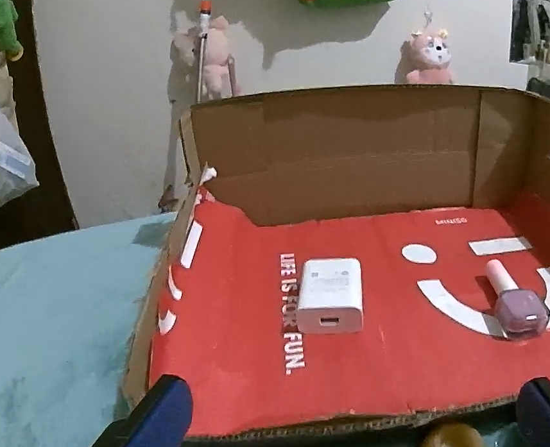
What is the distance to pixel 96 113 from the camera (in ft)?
4.391

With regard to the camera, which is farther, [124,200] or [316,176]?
[124,200]

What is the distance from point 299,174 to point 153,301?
208 millimetres

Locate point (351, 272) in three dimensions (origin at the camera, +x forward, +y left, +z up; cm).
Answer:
(28.5, -5.6, -3.6)

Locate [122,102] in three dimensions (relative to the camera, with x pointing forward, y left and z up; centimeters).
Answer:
(132.5, 56.4, 44.3)

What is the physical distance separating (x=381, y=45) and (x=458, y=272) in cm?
113.5

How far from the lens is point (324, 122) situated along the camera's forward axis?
36.1 cm

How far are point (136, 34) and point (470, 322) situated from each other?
1.359 metres

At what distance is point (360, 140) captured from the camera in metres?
0.368

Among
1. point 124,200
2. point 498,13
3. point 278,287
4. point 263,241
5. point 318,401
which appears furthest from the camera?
point 124,200

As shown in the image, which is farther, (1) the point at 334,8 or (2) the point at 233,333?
(1) the point at 334,8

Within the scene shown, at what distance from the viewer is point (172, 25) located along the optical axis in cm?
119.7

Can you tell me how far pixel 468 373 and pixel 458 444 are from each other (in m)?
0.063

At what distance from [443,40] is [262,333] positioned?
1.244 meters

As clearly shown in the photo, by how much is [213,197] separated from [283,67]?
1.011 metres

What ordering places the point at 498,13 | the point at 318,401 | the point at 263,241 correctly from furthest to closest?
the point at 498,13 → the point at 263,241 → the point at 318,401

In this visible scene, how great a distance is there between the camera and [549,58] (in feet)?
3.680

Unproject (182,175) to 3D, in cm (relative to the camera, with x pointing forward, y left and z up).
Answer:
(146.4, 35.1, 18.4)

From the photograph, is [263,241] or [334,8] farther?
[334,8]

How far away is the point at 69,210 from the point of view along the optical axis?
1.469 meters

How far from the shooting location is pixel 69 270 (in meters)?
0.396

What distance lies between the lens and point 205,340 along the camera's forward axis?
25.4 cm

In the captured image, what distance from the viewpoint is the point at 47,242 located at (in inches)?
18.46
